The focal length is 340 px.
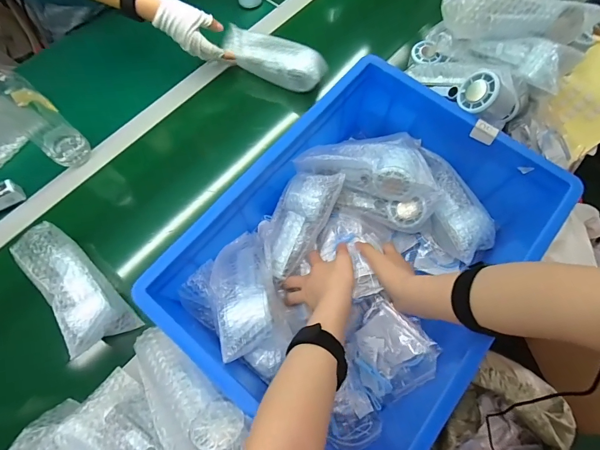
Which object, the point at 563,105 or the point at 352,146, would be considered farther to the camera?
the point at 563,105

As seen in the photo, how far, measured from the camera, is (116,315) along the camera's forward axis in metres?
0.499

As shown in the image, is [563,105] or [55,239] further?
[563,105]

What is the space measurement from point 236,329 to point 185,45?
0.527m

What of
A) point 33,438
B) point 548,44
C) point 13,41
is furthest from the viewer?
point 13,41

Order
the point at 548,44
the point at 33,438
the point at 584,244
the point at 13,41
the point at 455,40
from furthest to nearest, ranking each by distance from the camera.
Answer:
1. the point at 13,41
2. the point at 584,244
3. the point at 455,40
4. the point at 548,44
5. the point at 33,438

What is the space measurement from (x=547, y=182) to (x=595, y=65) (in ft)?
1.350

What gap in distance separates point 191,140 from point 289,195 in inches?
28.20

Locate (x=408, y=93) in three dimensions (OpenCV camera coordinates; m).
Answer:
(0.161, -0.194, 0.503)

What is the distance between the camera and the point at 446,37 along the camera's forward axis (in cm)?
59.8

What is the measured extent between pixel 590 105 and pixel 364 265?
526 mm

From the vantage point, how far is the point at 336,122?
0.544 metres

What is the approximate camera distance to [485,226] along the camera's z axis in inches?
19.83

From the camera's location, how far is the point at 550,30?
1.780ft

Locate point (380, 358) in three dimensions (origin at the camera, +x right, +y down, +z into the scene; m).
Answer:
(0.106, 0.174, 0.444)

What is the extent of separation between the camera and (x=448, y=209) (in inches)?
20.27

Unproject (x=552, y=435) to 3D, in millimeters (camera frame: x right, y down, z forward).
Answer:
(540, 449, 726)

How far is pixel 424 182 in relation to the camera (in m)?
0.460

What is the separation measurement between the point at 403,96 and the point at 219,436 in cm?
49.6

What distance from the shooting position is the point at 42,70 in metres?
0.752

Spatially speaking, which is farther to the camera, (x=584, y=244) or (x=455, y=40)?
(x=584, y=244)

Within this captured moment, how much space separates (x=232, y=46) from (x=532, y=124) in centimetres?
56.4

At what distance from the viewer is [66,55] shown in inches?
30.45
